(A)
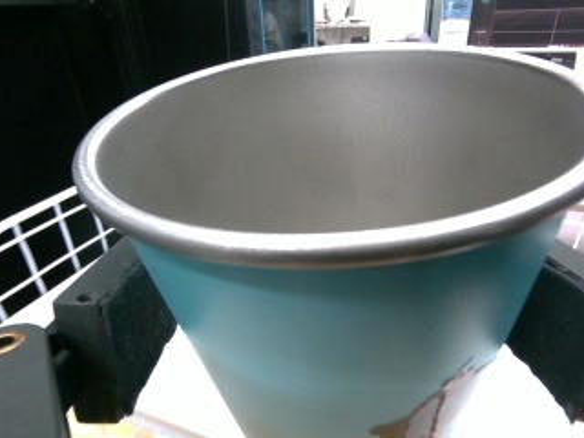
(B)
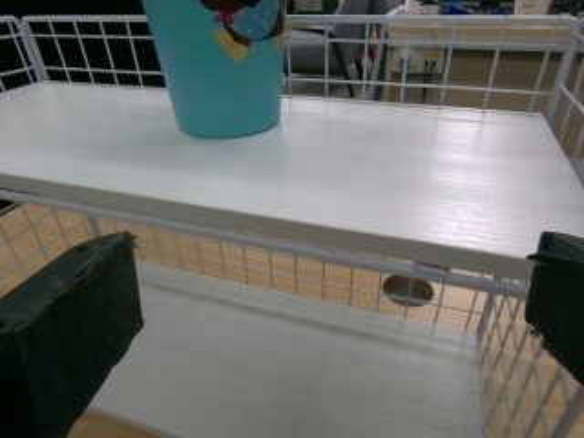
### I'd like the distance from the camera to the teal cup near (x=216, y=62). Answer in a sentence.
The depth is 19cm.

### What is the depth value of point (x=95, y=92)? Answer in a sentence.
I'd estimate 31cm.

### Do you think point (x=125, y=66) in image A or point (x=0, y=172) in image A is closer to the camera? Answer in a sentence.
Pretty sure it's point (x=0, y=172) in image A.

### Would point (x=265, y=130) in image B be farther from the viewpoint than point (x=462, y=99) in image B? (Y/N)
N

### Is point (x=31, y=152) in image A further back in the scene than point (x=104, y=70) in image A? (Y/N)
N

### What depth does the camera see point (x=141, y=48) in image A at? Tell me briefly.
130cm, roughly.

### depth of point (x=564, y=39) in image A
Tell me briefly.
About 145cm.

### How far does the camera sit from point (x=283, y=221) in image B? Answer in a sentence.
It's roughly 15cm from the lens.

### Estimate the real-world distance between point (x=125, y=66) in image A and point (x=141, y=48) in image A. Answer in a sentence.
It comes to 8cm.

